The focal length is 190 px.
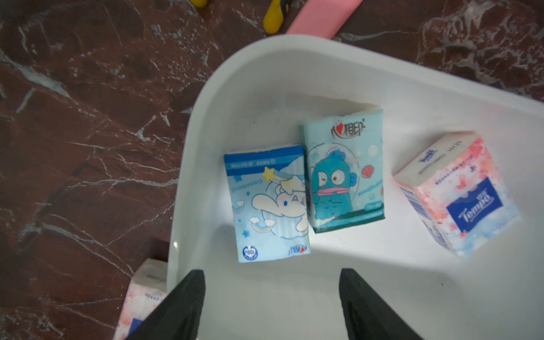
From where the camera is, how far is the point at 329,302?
149 millimetres

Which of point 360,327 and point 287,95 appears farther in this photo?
point 287,95

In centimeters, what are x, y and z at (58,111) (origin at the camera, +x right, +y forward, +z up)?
(-15.5, 13.8, 3.9)

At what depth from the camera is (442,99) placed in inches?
3.97

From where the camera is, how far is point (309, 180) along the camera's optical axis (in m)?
0.126

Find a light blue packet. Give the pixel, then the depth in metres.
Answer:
(268, 205), 0.125 metres

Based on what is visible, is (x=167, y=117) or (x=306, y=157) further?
(x=167, y=117)

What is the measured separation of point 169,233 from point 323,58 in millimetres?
163

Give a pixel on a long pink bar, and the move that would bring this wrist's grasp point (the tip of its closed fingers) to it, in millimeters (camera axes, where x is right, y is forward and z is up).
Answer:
(320, 15), offset (33, 33, 148)

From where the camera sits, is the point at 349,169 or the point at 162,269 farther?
the point at 162,269

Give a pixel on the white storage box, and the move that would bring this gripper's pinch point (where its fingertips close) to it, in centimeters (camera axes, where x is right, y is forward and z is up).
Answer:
(265, 49), offset (-0.3, -1.4, 9.8)

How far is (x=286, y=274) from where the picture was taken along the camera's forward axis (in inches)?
6.27

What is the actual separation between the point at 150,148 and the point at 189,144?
83 mm

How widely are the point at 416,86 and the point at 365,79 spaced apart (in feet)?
0.079

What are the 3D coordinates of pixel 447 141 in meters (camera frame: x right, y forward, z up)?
(0.132, 0.142, 0.020)

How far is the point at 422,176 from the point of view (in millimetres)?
135

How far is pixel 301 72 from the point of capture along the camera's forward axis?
0.344 feet

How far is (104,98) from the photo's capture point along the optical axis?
138 mm

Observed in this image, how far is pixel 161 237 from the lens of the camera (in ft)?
0.519

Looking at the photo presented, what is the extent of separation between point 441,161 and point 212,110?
15.4 centimetres
